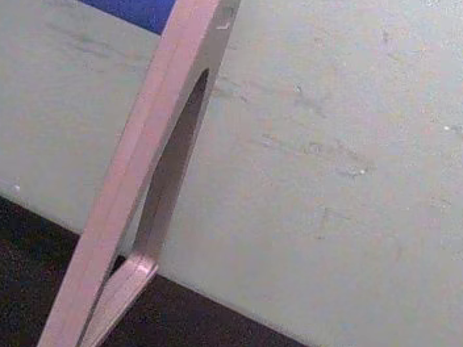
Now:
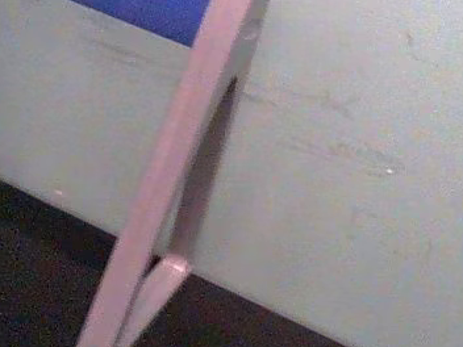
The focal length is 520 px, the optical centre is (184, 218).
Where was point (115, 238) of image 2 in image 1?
[76, 235]
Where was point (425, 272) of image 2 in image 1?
[395, 275]
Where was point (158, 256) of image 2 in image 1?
[122, 256]
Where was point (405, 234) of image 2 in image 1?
[376, 237]
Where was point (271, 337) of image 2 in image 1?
[238, 341]
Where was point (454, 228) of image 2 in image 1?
[425, 231]
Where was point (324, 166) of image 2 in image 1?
[295, 165]
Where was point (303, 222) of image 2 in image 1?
[272, 223]
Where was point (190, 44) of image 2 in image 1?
[159, 31]
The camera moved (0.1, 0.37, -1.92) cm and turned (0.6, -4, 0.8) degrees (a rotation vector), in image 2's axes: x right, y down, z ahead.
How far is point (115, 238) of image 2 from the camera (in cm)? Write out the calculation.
Same point in image 1: (76, 235)
Lens distortion: small
Without the rotation = (76, 235) rotated by (-0.6, 4, -0.8) degrees = (114, 241)
Parallax in y = 241 - 238 = 3 px, too small to triangulate
Depth ≈ 47.9 cm
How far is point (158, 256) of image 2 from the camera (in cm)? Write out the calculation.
Same point in image 1: (122, 256)
Lens distortion: small
Without the rotation = (122, 256) rotated by (-0.6, 4, -0.8) degrees = (159, 262)
Parallax in y = 262 - 256 = 6 px, too small to triangulate
Depth ≈ 44.6 cm
